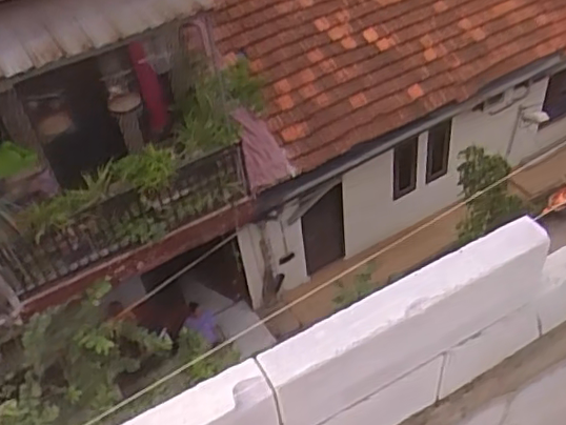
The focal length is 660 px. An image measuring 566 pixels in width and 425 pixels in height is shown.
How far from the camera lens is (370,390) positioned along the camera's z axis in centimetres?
120.3

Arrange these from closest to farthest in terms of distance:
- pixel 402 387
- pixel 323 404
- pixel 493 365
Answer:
pixel 323 404
pixel 402 387
pixel 493 365

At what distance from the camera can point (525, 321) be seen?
4.500ft

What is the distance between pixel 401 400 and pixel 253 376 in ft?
1.30

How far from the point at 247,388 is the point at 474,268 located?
45.0cm

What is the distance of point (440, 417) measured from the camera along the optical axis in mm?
1463

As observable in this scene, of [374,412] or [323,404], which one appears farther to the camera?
[374,412]

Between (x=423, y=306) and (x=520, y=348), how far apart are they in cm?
45.8

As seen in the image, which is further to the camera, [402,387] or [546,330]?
[546,330]

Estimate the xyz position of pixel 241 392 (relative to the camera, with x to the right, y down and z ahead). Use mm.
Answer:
(-65, 282, 1020)

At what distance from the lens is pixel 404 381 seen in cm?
124.8

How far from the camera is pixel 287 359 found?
3.482ft

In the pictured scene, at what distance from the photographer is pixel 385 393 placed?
124.2cm

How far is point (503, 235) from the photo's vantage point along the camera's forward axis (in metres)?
1.17

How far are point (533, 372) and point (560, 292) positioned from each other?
320mm

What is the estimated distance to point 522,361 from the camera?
150.2cm

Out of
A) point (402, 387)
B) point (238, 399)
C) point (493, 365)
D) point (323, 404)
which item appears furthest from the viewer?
point (493, 365)

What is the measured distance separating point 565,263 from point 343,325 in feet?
1.91

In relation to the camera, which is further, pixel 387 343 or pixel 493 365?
pixel 493 365

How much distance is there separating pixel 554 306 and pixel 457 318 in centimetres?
33.9

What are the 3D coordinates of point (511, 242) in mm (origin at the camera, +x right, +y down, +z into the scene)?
(412, 54, 1159)

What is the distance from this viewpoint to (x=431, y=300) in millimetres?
1122

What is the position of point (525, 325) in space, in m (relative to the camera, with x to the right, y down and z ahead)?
(0.524, 0.244, 1.385)
